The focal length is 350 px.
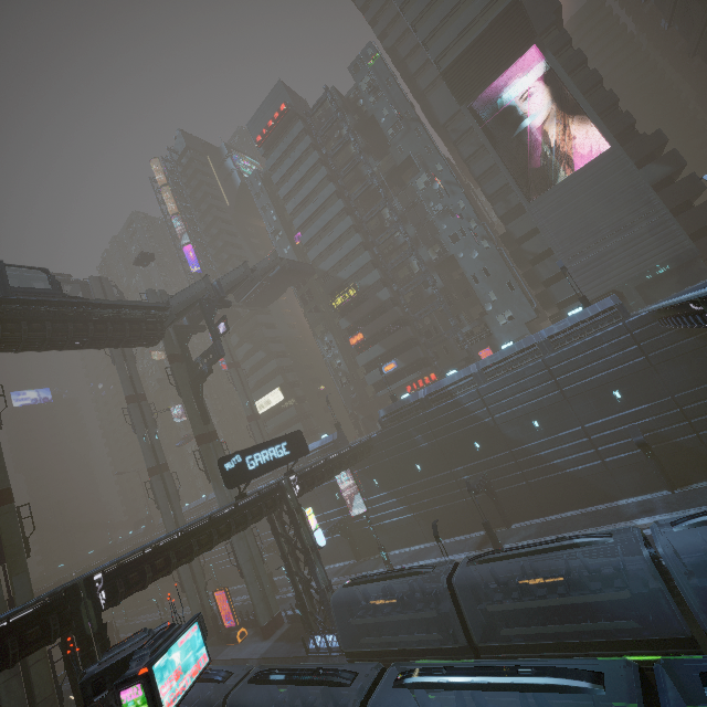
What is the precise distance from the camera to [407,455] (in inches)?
1435

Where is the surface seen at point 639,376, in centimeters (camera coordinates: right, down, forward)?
(2095, 166, 2594)

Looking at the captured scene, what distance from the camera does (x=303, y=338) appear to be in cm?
7169

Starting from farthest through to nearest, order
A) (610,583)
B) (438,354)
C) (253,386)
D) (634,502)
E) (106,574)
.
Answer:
1. (253,386)
2. (438,354)
3. (634,502)
4. (106,574)
5. (610,583)

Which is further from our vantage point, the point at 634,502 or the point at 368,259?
the point at 368,259

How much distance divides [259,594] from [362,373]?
30.4 m

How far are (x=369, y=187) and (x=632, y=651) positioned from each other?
50.7 m

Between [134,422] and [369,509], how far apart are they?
29116mm

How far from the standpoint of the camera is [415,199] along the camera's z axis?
155 ft

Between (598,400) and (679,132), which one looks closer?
(598,400)

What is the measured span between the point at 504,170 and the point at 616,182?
11.0m

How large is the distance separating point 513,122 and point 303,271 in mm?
40500

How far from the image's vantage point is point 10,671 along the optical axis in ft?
66.2

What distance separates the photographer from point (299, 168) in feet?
178

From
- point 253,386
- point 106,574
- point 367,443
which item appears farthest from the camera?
point 253,386

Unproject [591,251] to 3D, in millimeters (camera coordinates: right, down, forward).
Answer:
(24244, -10406, 36000)

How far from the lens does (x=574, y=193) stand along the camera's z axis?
36.5 metres

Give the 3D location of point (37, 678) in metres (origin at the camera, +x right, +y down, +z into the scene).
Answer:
(-18.58, 19.10, 20.75)

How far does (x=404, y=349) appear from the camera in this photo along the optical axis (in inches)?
1842

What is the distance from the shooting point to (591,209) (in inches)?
1409

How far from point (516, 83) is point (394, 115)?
2083 cm

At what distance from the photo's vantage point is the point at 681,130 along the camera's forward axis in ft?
261

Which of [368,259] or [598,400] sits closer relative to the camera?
[598,400]
